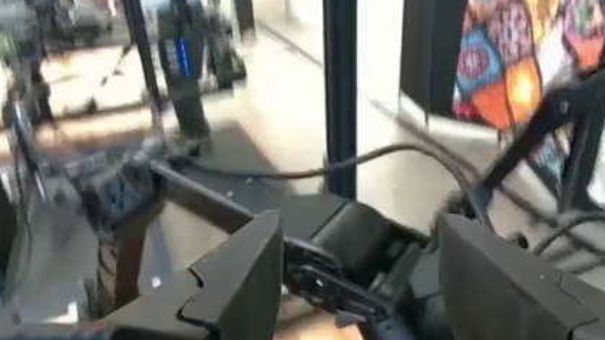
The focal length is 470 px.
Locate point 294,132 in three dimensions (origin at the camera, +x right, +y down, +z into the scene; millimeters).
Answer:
(-52, -262, 3249)

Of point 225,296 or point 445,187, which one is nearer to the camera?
point 225,296

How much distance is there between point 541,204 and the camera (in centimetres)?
242.5

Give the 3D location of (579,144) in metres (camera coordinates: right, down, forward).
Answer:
(1.325, -0.123, 2.138)

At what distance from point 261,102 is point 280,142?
730 millimetres

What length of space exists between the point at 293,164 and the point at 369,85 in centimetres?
152.8

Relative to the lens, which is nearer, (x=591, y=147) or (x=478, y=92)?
(x=591, y=147)

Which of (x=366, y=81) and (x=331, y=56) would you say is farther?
(x=366, y=81)

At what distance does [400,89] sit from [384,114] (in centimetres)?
28.2

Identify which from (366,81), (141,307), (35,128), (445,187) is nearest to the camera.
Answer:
(141,307)

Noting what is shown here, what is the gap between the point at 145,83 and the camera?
180.2 cm

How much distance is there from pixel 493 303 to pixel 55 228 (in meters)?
2.59

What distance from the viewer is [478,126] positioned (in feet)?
9.98

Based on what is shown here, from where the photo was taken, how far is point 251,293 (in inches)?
3.00

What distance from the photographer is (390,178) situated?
9.164 feet

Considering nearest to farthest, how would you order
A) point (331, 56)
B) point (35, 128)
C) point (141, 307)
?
point (141, 307)
point (331, 56)
point (35, 128)

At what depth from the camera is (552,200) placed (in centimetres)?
242.1

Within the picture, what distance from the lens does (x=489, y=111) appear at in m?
2.89

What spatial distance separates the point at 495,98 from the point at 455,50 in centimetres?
44.1

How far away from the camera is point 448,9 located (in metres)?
2.88

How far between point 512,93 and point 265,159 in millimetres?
1534

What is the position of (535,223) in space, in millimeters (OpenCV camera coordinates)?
(1175, 267, 2286)

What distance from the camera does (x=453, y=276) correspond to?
9.4 cm
